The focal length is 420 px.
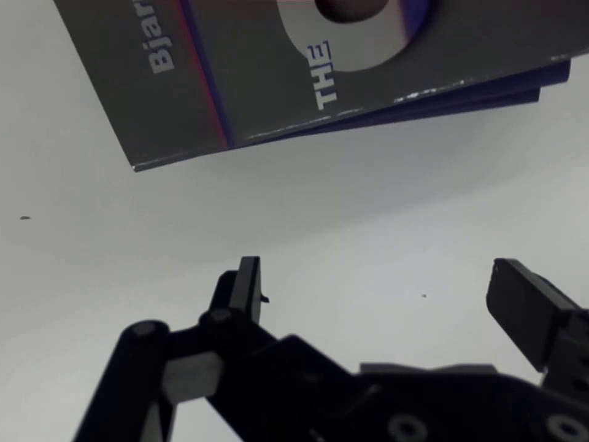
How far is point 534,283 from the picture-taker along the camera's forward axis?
133mm

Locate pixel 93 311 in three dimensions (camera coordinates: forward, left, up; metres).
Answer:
(0.339, 0.163, -0.073)

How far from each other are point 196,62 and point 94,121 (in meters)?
0.141

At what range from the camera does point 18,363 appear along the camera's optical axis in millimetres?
356

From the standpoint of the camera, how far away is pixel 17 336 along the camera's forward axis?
344 millimetres

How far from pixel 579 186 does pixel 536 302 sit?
23.9 centimetres

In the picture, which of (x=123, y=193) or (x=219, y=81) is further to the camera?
(x=123, y=193)

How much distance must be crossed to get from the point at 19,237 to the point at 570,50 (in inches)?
13.99

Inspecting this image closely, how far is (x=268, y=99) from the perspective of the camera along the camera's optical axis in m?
0.181

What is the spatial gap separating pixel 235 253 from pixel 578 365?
0.258m

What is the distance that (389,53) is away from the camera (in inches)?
6.86

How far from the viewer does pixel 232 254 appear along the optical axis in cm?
32.5

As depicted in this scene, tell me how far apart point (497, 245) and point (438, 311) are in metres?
0.073

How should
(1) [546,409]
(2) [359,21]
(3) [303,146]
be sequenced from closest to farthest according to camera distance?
(1) [546,409], (2) [359,21], (3) [303,146]

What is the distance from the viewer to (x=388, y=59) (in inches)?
6.91

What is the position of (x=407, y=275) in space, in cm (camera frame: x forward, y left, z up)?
(34.1, -9.2, -4.4)

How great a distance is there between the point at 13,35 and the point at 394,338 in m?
0.355

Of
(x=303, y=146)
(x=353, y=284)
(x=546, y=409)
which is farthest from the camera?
(x=353, y=284)

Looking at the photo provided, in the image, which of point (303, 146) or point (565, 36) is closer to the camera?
point (565, 36)

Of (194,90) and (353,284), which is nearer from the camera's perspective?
(194,90)

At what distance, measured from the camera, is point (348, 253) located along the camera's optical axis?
13.01 inches

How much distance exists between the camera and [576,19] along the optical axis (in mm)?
173

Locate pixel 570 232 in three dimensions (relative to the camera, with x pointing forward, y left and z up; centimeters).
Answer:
(33.2, -21.7, -0.9)
